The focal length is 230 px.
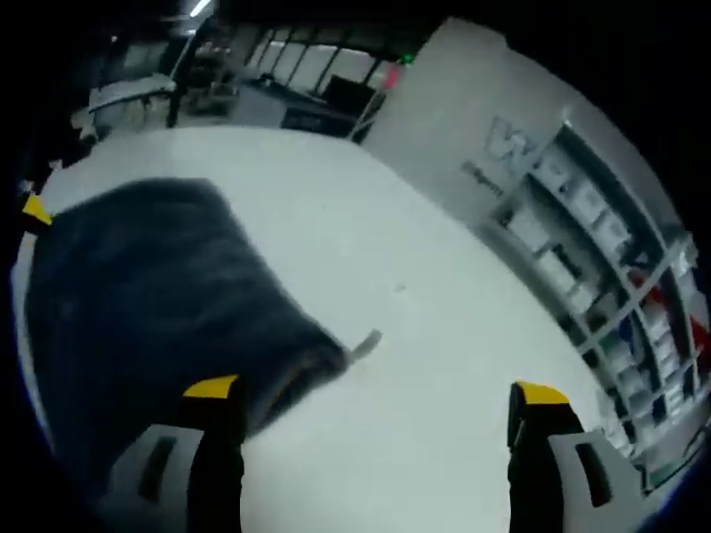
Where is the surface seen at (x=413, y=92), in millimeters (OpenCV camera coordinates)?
(492, -2085, 2028)

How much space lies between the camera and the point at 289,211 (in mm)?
357

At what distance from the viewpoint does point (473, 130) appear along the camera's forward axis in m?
1.95

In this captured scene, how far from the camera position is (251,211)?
31.2 centimetres

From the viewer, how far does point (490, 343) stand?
0.38 metres

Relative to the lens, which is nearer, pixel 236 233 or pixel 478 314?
pixel 236 233

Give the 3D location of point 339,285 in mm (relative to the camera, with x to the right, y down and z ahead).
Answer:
(-39, 11, 298)

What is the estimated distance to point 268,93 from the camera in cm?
159.8

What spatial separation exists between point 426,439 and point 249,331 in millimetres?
205

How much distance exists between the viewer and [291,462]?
13.4 centimetres

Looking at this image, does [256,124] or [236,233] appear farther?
[256,124]

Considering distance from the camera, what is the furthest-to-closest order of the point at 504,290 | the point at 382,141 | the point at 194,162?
the point at 382,141
the point at 504,290
the point at 194,162

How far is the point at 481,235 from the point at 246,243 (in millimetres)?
2411

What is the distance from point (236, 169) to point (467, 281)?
1.784ft

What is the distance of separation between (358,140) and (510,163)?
1.76 meters

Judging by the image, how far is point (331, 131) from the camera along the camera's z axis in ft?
7.20

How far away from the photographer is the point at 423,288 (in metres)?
0.39
